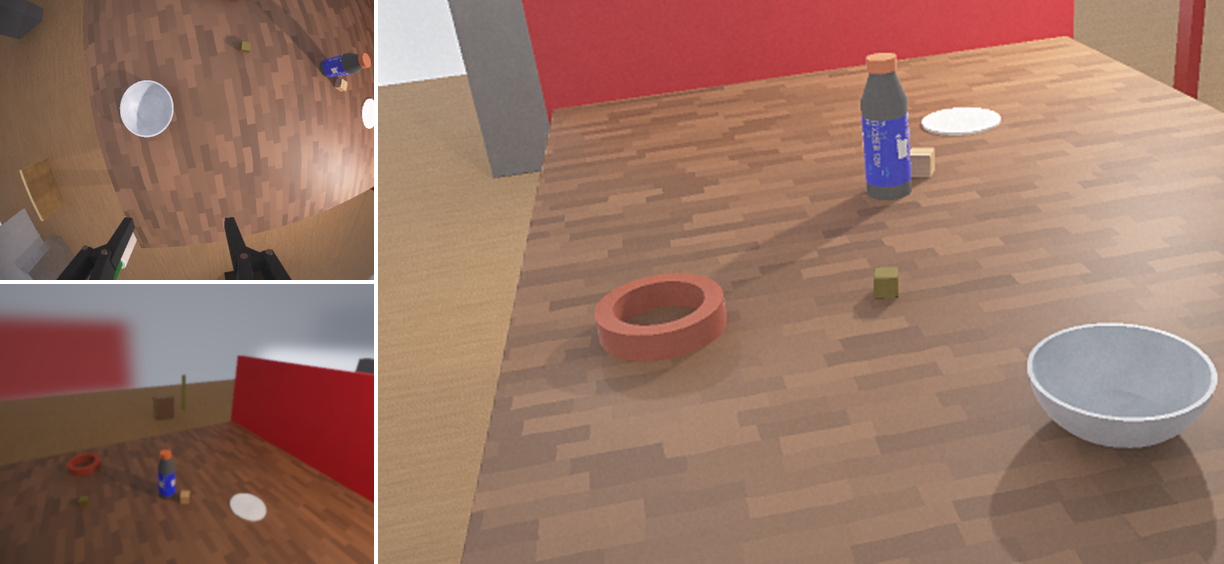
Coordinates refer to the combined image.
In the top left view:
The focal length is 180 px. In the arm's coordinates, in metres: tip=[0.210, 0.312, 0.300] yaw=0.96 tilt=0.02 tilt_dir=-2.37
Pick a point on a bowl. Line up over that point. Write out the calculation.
Bowl: pixel (146, 108)
Spot straight below the gripper: (192, 145)
Gap right in the picture ~ -0.098 m
Gap up in the picture ~ 0.085 m
Picture right, in the arm's axes = (cos(yaw), sin(yaw)) = (cos(0.96), sin(0.96)) = (0.574, 0.819)
Picture up, in the arm's axes = (-sin(yaw), cos(yaw)) = (-0.819, 0.574)
Move = gap right * picture right + gap up * picture up = -0.098 * (0.574, 0.819) + 0.085 * (-0.819, 0.574) = (-0.126, -0.031) m
Target = tip + move = (0.210, 0.312) + (-0.126, -0.031) = (0.084, 0.281) m
Distance to move = sqrt((-0.126)**2 + (-0.031)**2) = 0.130 m
Already lined up (within 0.02 m)? 0.130 >= 0.02, so no
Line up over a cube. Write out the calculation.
Cube: pixel (245, 47)
Spot straight below the gripper: (192, 145)
Gap right in the picture ~ 0.117 m
Gap up in the picture ~ 0.211 m
Picture right, in the arm's axes = (cos(yaw), sin(yaw)) = (cos(0.96), sin(0.96)) = (0.574, 0.819)
Picture up, in the arm's axes = (-sin(yaw), cos(yaw)) = (-0.819, 0.574)
Move = gap right * picture right + gap up * picture up = 0.117 * (0.574, 0.819) + 0.211 * (-0.819, 0.574) = (-0.106, 0.217) m
Target = tip + move = (0.210, 0.312) + (-0.106, 0.217) = (0.104, 0.529) m
Distance to move = sqrt((-0.106)**2 + 0.217**2) = 0.242 m
Already lined up (within 0.02 m)? 0.242 >= 0.02, so no
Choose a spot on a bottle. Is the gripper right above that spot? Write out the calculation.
Bottle: pixel (344, 65)
Spot straight below the gripper: (192, 145)
Gap right in the picture ~ 0.325 m
Gap up in the picture ~ 0.185 m
Picture right, in the arm's axes = (cos(yaw), sin(yaw)) = (cos(0.96), sin(0.96)) = (0.574, 0.819)
Picture up, in the arm's axes = (-sin(yaw), cos(yaw)) = (-0.819, 0.574)
Move = gap right * picture right + gap up * picture up = 0.325 * (0.574, 0.819) + 0.185 * (-0.819, 0.574) = (0.035, 0.372) m
Target = tip + move = (0.210, 0.312) + (0.035, 0.372) = (0.245, 0.684) m
Distance to move = sqrt(0.035**2 + 0.372**2) = 0.374 m
Lined up (within 0.02 m)? 0.374 >= 0.02, so no
